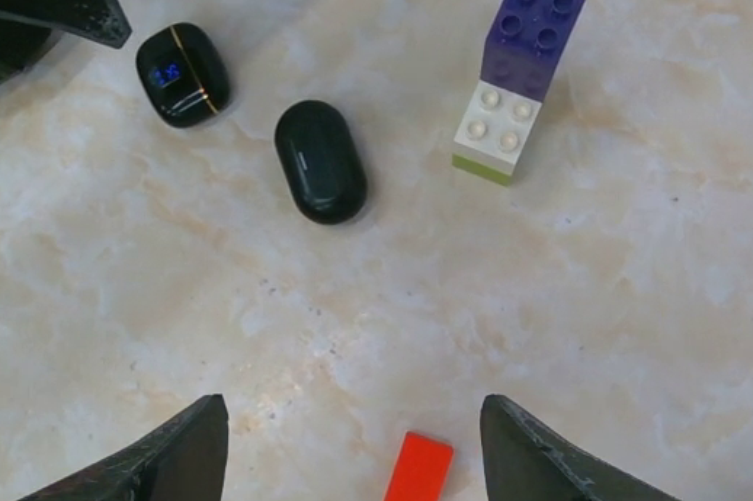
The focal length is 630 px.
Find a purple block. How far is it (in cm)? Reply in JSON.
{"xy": [540, 10], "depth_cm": 25.8}
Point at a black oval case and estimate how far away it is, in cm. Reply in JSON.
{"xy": [317, 150], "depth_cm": 32.0}
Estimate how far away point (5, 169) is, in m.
0.36
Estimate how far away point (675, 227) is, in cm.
32.3
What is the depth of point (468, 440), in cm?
32.7
